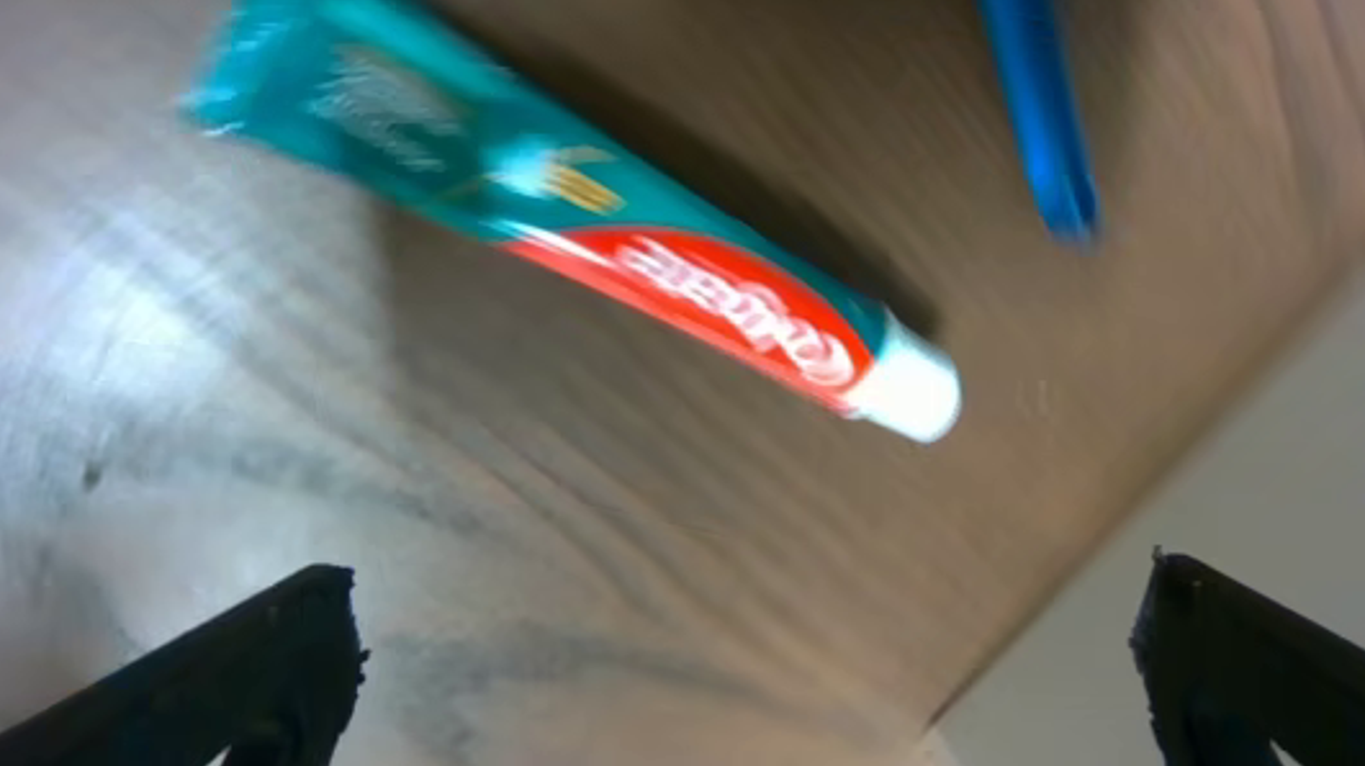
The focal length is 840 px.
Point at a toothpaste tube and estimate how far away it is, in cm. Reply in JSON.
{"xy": [345, 80], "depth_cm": 12.8}
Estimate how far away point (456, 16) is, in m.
0.139
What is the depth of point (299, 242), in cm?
14.2
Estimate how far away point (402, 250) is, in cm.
14.8
